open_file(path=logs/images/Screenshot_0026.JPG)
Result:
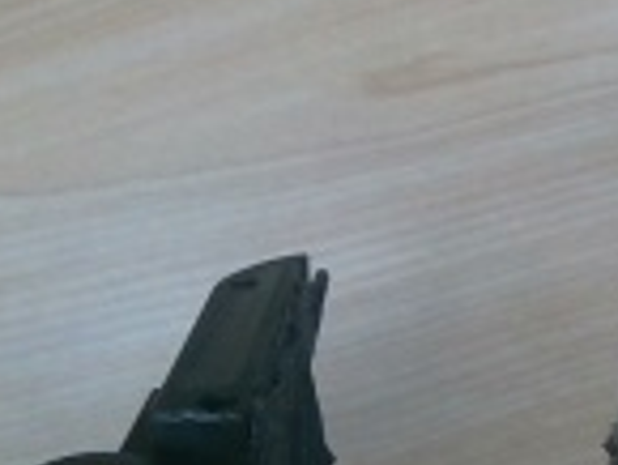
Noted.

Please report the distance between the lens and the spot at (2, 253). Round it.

0.21 metres

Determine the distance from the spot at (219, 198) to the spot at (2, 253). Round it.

0.05 metres

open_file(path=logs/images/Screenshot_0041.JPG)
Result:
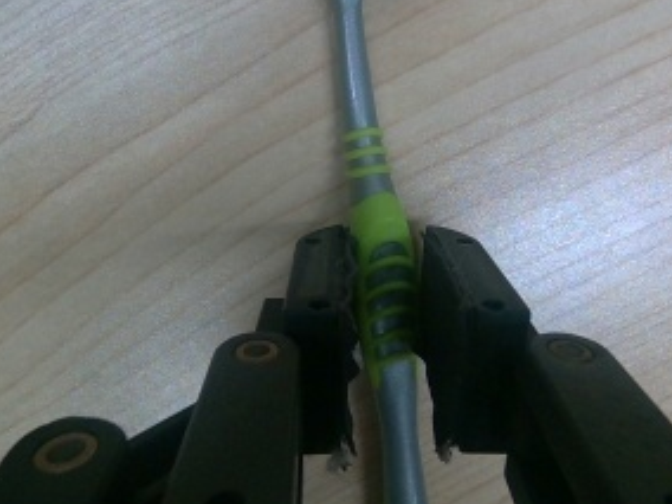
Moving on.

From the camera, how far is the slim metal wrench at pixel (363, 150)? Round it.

0.10 metres

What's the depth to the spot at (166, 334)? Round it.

0.11 metres

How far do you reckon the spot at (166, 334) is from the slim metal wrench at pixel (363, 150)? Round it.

0.06 metres

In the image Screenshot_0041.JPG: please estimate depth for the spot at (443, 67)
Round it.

0.10 metres

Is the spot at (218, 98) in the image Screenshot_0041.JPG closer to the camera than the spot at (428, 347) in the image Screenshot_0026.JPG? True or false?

True

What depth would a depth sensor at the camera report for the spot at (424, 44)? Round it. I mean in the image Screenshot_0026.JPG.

0.21 metres

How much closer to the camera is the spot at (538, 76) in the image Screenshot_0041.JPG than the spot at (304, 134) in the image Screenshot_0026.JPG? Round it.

0.10 metres

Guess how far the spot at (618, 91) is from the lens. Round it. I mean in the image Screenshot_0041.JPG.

0.10 metres

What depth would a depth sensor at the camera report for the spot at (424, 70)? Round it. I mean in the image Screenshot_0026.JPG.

0.21 metres

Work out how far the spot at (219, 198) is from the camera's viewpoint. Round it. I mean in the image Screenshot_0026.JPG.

0.21 metres

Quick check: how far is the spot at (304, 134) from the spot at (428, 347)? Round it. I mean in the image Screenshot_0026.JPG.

0.06 metres

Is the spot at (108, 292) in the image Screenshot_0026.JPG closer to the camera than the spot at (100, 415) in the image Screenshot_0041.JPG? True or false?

False

